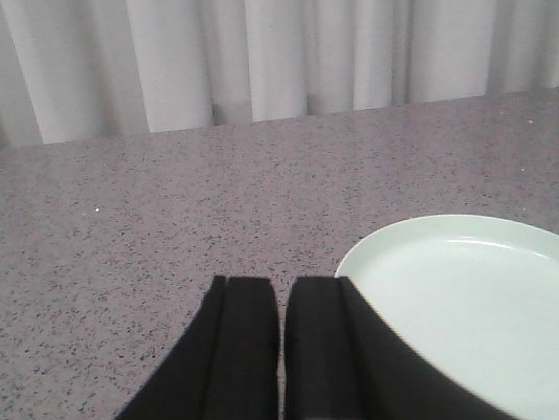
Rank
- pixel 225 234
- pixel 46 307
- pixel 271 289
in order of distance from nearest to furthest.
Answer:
pixel 271 289, pixel 46 307, pixel 225 234

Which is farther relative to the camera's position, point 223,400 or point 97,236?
point 97,236

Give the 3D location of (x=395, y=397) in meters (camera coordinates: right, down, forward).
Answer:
(0.016, 0.025, 0.071)

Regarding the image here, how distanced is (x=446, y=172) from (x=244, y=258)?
22.4cm

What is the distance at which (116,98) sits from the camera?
2.174ft

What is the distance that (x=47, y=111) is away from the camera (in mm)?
618

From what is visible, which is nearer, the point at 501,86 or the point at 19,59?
the point at 19,59

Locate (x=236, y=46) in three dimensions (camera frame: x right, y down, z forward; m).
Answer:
(-0.054, -0.202, 0.631)

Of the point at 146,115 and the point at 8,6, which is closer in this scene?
the point at 8,6

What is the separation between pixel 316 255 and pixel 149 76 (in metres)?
0.336

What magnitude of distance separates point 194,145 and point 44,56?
0.649ft

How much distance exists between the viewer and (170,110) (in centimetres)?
63.1

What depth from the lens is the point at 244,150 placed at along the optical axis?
1.882 feet

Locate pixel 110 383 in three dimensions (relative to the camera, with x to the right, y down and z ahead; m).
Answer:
(-0.100, 0.103, 0.312)

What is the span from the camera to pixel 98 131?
65.5 centimetres

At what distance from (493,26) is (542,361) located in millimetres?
461

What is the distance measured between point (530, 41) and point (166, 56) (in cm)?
46.3

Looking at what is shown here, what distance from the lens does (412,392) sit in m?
0.072

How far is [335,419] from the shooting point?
0.250 feet

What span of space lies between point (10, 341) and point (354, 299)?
0.321 metres

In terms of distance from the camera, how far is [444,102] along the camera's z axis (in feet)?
2.128

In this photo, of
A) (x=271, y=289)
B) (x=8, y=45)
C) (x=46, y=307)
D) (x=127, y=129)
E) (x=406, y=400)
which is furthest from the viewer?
(x=127, y=129)

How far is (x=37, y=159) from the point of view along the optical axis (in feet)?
1.949
